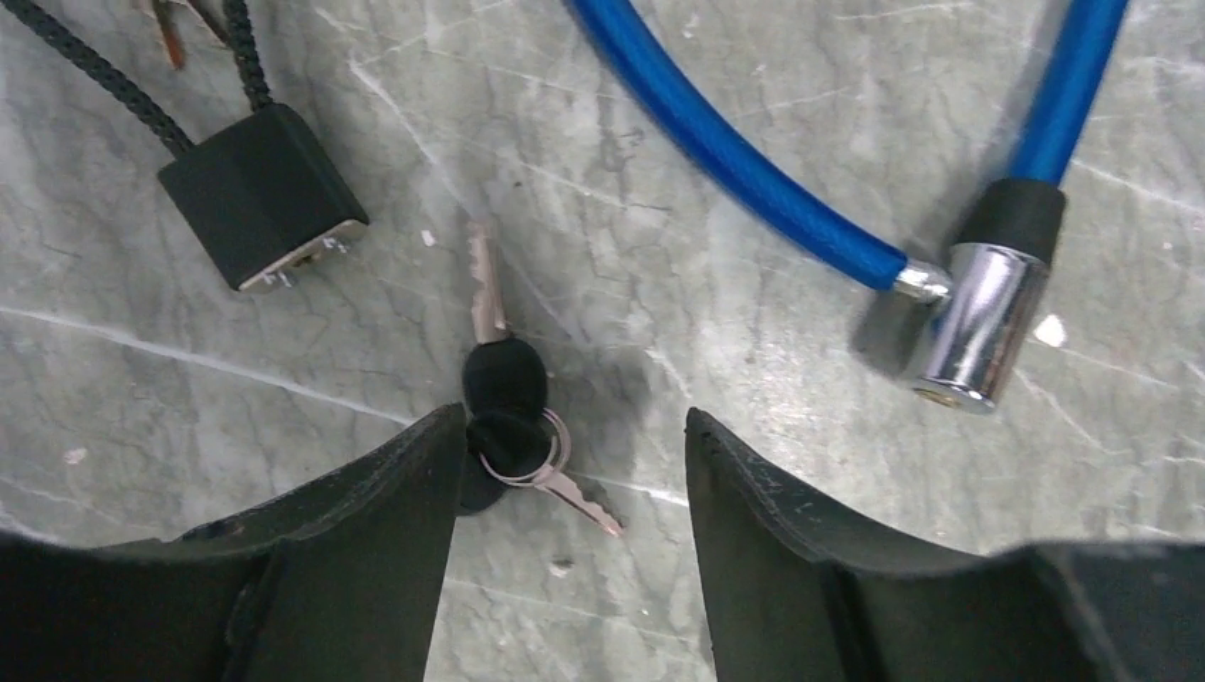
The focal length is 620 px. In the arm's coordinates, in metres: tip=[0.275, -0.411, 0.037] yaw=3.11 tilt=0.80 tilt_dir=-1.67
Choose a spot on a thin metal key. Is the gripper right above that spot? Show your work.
Thin metal key: pixel (546, 479)
Where the gripper would land: (573, 401)
Error right in the picture ≈ -0.007 m
Error up in the picture ≈ -0.020 m
Picture right, in the arm's axes = (cos(yaw), sin(yaw)) = (cos(3.11), sin(3.11)) = (-1.000, 0.032)
Picture up, in the arm's axes = (-sin(yaw), cos(yaw)) = (-0.032, -1.000)
Move = error right * picture right + error up * picture up = -0.007 * (-1.000, 0.032) + (-0.020) * (-0.032, -1.000) = (0.008, 0.020) m
Goal = tip + move = (0.275, -0.411) + (0.008, 0.020) = (0.283, -0.391) m
Length of the move = sqrt(0.008^2 + 0.020^2) = 0.022 m
Lined up (within 0.02 m)? 0.022 >= 0.02, so no
